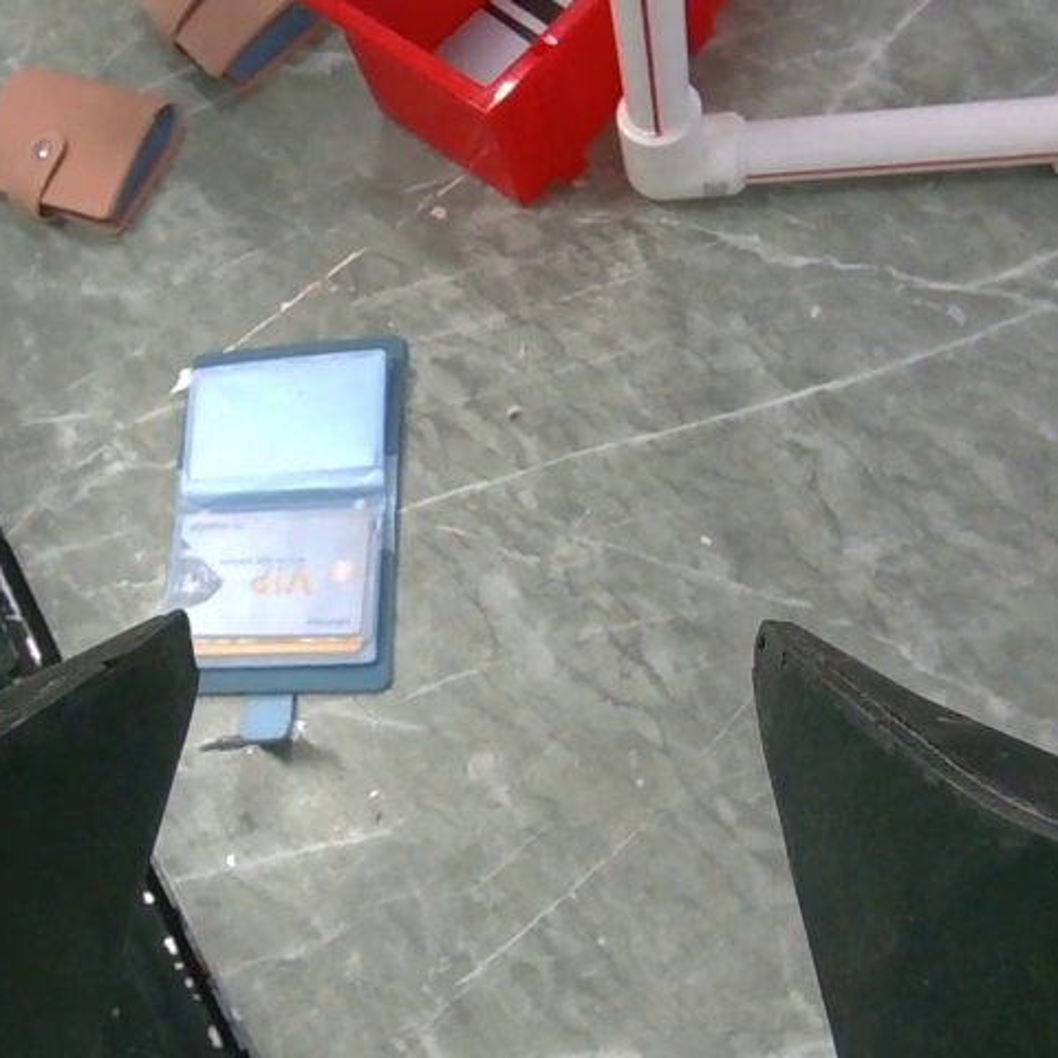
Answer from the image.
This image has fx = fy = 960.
If the pale VIP credit card at (x=276, y=571) slid sideways at a constant speed, which way, left or right, would get it out of the photo later? Format: JSON
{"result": "right"}

If this photo were rotated a quarter turn clockwise, which part would the card holder at (x=76, y=142) end up in, top or bottom? Format: JSON
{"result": "top"}

If only the right half of the picture were kept, would the card holder at (x=76, y=142) be cropped out? Format: JSON
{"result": "yes"}

